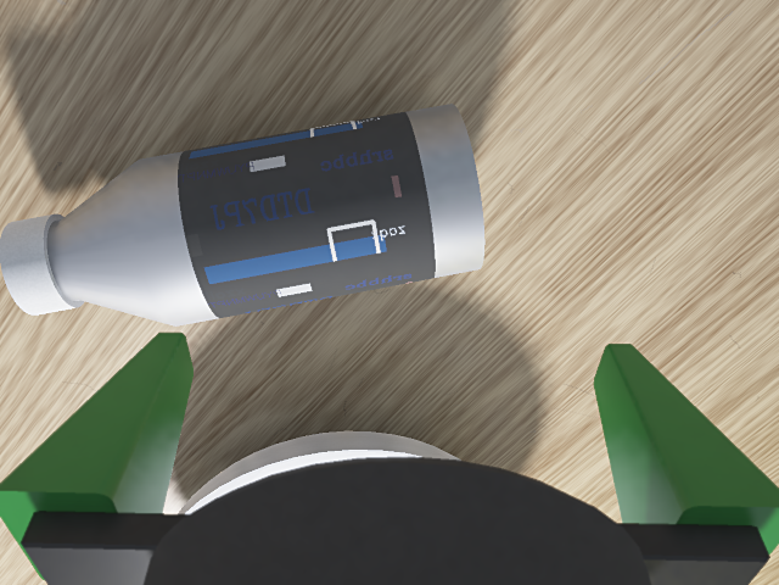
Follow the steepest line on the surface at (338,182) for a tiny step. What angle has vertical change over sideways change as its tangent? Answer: around 42 deg
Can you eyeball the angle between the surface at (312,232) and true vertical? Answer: around 75 deg
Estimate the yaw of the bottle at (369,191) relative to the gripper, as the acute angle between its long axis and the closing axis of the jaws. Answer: around 10 deg
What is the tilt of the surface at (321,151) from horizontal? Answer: around 66 deg
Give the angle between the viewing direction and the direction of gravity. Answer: around 33 deg
